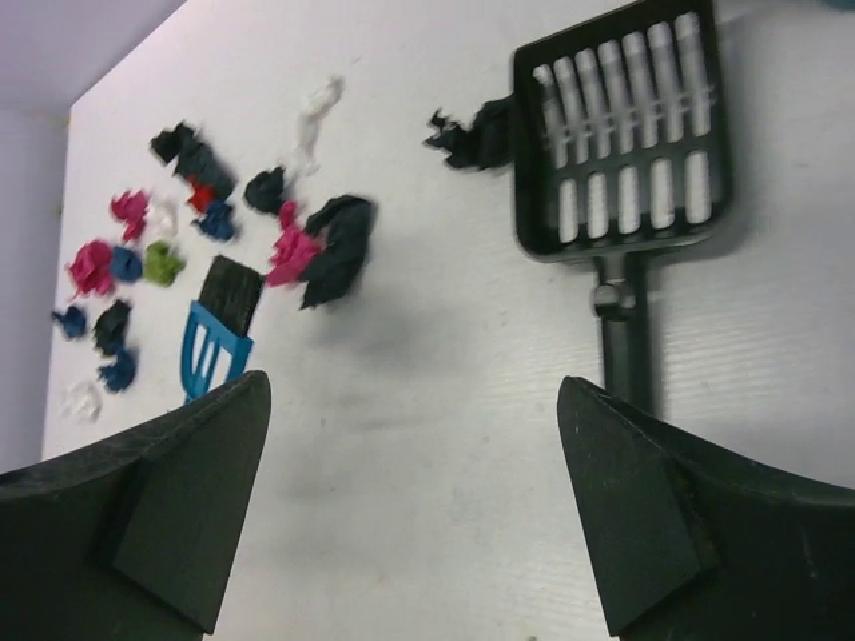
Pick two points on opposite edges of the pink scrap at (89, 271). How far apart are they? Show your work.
Physical span ≈ 5.5 cm
Opposite edges: (88, 243), (90, 291)
Span in pixels = √((90 - 88)² + (291 - 243)²) = 48 px
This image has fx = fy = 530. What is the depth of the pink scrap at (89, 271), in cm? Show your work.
Distance from the camera = focal length · physical span / span in pixels = 530 · 5.5 / 48 = 60.7 cm
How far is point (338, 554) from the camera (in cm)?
34.7
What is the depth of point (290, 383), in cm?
39.8
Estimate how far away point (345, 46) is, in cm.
41.2
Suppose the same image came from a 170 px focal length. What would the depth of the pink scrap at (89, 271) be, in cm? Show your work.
Distance from the camera = focal length · physical span / span in pixels = 170 · 5.5 / 48 = 19.5 cm
